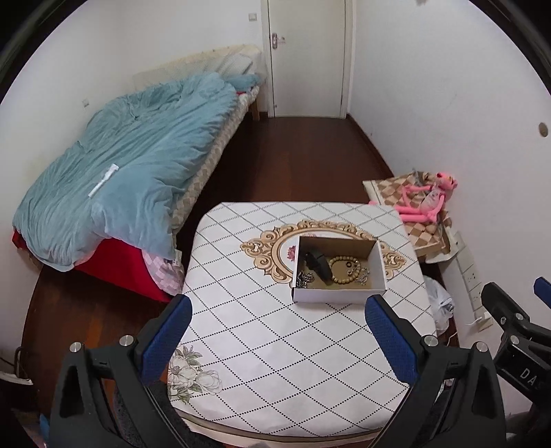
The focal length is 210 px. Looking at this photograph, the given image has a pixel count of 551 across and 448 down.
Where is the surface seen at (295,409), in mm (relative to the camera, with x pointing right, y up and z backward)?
(34, -310, -279)

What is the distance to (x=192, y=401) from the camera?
0.282 m

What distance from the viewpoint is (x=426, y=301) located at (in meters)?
0.386

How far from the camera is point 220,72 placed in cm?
163.4

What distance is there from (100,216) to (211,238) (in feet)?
1.047

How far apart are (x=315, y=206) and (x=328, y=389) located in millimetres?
465

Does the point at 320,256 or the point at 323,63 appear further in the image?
the point at 323,63

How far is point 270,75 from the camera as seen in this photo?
5.990 ft

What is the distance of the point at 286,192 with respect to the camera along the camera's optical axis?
4.390ft

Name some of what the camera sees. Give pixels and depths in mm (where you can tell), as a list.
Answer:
- pink plush toy (427, 203): 784 mm
- wooden bead bracelet (344, 270)
- diamond-patterned cloth (262, 331): 382 mm
- blue duvet (121, 172): 471 mm
- silver chain (305, 278)
- closed door (307, 59): 1650 mm

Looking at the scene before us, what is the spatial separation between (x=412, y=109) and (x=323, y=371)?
53.56 inches

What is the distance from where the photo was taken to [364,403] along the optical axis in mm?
272

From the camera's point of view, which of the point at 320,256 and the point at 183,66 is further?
the point at 183,66

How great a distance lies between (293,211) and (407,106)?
44.22 inches

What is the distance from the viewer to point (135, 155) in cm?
68.5

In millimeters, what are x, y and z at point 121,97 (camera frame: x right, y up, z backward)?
(-1549, 1367, -1344)

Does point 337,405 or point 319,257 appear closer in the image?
point 337,405

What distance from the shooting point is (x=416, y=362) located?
5.6 cm
